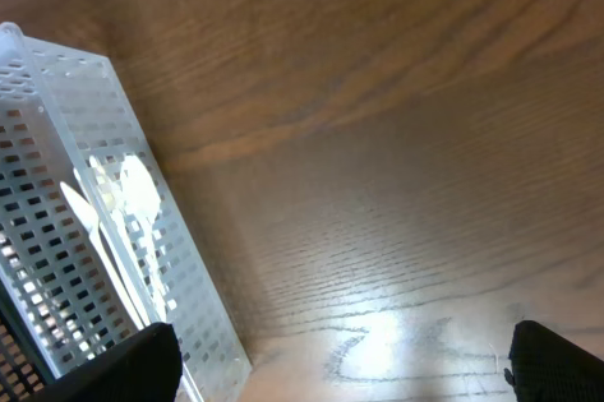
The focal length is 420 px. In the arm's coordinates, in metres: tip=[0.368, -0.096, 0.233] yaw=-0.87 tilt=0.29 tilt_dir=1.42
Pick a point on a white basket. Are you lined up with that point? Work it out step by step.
White basket: at (36, 120)
Going straight down, the gripper lands at: (399, 185)
Offset right in the image ≈ -0.334 m
Offset up in the image ≈ 0.050 m
Image right, in the arm's axes = (cos(yaw), sin(yaw)) = (cos(-0.87), sin(-0.87)) = (0.645, -0.764)
Image up, in the arm's axes = (-sin(yaw), cos(yaw)) = (0.764, 0.645)
Move = offset right × image right + offset up × image up = -0.334 × (0.645, -0.764) + 0.050 × (0.764, 0.645) = (-0.177, 0.287) m
New position = tip + move = (0.368, -0.096) + (-0.177, 0.287) = (0.191, 0.191) m
Distance to move = √((-0.177)² + 0.287²) = 0.337 m
Lined up (within 0.02 m)? 0.337 ≥ 0.02, so no
